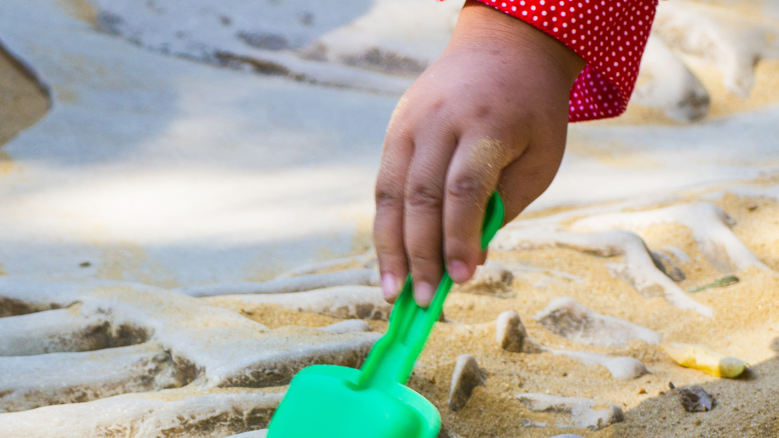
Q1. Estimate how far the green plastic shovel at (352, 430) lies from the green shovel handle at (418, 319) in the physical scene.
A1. About 0.046 meters.

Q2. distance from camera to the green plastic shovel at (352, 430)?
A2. Depth: 0.655 meters.

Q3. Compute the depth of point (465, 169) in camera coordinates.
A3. Roughly 0.582 meters.

